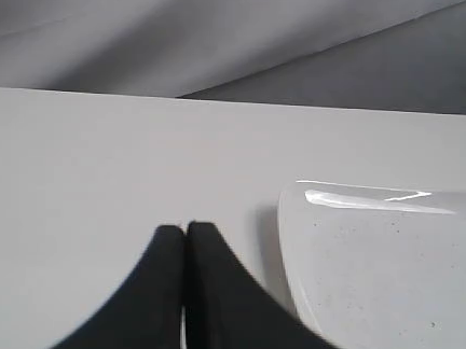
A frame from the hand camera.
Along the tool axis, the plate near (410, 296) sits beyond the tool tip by 22.4 centimeters.
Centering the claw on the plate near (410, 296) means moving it 16.4 centimeters right and 17.0 centimeters down.
